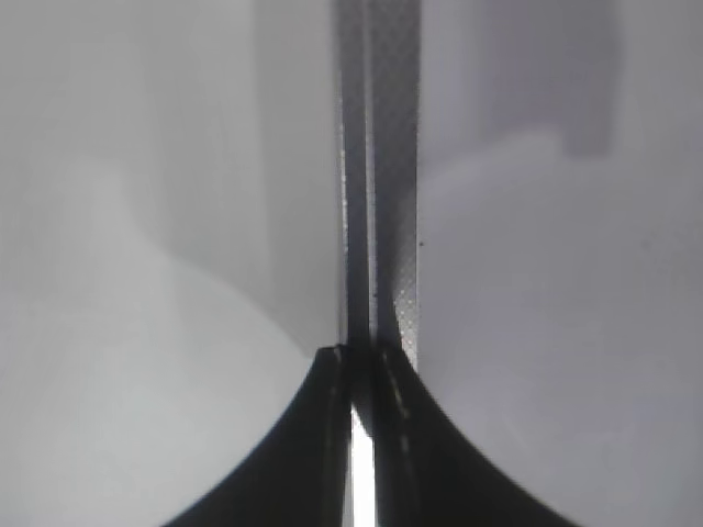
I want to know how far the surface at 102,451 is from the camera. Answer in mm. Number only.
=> 139
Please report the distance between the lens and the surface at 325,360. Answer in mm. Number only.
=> 109
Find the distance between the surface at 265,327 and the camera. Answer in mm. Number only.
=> 130
